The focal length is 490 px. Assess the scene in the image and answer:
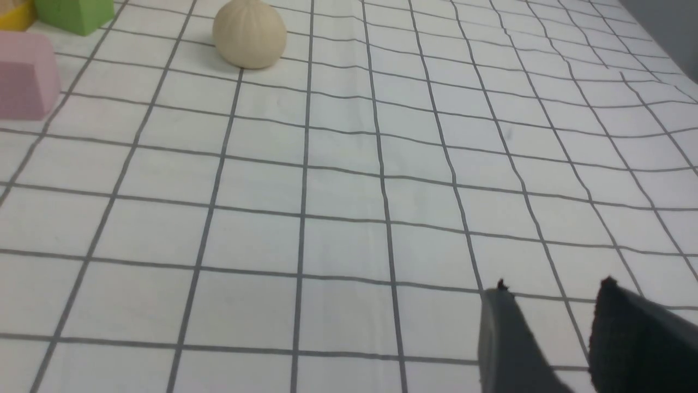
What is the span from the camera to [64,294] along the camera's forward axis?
0.705ft

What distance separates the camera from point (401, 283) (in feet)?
0.832

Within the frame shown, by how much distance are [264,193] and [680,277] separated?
0.251 metres

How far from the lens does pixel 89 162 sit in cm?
26.9

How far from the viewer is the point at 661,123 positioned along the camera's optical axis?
1.371ft

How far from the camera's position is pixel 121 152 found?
0.279m

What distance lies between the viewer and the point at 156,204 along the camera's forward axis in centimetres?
25.8

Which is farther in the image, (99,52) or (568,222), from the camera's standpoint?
(99,52)

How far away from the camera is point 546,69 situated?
448 millimetres

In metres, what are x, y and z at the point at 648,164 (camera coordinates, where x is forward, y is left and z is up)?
(0.374, -0.217, 0.031)

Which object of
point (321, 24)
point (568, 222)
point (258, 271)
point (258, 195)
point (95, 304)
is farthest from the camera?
point (321, 24)

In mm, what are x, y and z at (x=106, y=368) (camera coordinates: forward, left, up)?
(197, 100, -65)

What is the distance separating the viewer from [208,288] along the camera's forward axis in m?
0.230

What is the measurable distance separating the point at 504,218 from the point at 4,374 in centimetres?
25.8

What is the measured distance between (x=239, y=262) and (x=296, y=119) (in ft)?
0.403

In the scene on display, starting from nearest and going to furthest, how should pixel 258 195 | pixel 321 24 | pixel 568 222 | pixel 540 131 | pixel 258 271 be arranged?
pixel 258 271
pixel 258 195
pixel 568 222
pixel 540 131
pixel 321 24

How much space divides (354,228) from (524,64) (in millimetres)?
270

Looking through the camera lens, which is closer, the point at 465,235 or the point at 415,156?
the point at 465,235

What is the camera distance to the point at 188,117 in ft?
1.016

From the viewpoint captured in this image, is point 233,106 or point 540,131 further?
point 540,131

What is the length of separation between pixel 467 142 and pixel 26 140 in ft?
0.882

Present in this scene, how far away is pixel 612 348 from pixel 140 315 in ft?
0.606

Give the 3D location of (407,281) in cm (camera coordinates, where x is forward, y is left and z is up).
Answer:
(25.5, -2.5, -3.9)
